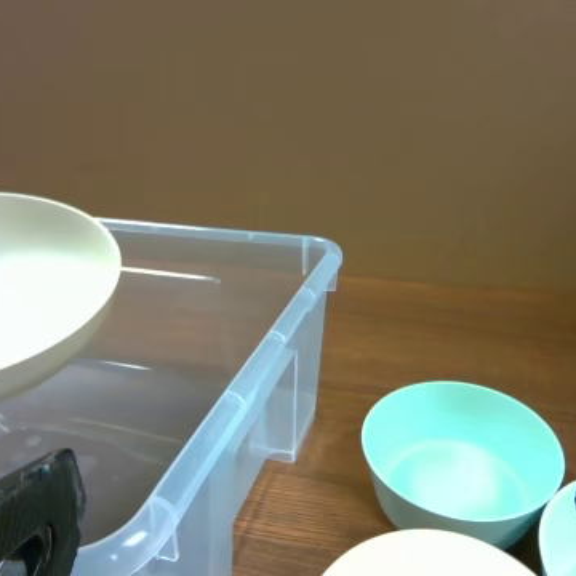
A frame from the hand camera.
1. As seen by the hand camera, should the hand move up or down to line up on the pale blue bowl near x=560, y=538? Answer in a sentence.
In my own camera frame, to point at the pale blue bowl near x=560, y=538 I have to go down.
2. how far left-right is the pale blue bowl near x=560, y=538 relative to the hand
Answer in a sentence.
To line the gripper up with the pale blue bowl near x=560, y=538, it needs to move 11.3cm to the right.
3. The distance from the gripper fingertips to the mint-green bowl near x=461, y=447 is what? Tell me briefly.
Distance from the fingertips to the mint-green bowl near x=461, y=447: 29.2cm.
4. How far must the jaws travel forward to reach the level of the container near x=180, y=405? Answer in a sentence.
The along-axis distance from the fingertips to the container near x=180, y=405 works out to 26.0cm.
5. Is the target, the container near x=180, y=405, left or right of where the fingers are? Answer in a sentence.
To bring the tool in line with the container near x=180, y=405, nudge it left.
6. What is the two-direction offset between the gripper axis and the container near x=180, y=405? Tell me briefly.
The gripper should go 13.1cm to the left and 18.4cm down.
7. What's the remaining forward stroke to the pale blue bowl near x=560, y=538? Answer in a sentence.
The pale blue bowl near x=560, y=538 lies ahead of the gripper tips, along the gripper axis, by 12.1cm.
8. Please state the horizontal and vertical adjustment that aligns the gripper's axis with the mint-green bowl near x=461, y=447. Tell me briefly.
The gripper should go 8.1cm to the right and 18.3cm down.
